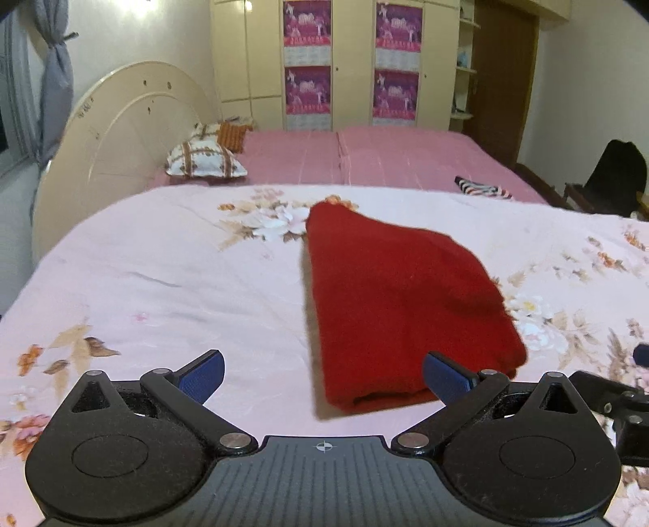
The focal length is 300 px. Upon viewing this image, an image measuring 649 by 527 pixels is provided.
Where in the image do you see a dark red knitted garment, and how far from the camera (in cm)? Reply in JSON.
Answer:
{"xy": [401, 307], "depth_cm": 29.0}

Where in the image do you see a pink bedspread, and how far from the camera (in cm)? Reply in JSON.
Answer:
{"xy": [365, 158], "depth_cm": 131.7}

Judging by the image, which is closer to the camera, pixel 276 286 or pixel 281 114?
pixel 276 286

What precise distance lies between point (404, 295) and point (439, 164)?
1.260m

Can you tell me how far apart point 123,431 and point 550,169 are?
3556mm

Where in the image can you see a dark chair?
[612,178]

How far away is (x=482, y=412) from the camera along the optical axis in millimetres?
72

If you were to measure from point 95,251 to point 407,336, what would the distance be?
19.09 inches

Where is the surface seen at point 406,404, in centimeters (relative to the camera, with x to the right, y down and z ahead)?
(7.5, 11.5, 25.2)

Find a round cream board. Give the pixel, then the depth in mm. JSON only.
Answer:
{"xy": [121, 133], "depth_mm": 969}

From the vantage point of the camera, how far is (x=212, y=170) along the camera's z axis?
3.954ft

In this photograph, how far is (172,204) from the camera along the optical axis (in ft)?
1.692

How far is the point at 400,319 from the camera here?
0.921 feet

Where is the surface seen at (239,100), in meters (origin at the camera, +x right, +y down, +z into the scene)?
(-0.709, -1.491, 2.151)

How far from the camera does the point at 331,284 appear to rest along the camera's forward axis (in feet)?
1.019

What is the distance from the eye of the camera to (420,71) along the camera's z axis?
77.98 inches

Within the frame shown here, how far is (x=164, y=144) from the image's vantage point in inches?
52.79

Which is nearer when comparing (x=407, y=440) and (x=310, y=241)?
(x=407, y=440)

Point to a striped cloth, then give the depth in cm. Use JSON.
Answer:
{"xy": [482, 188], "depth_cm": 112.7}

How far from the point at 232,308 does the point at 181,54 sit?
197.7cm

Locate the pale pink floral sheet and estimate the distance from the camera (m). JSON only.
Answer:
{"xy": [162, 283], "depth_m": 0.355}

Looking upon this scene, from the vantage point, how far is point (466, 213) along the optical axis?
0.515 metres

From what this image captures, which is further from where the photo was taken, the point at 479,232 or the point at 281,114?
the point at 281,114
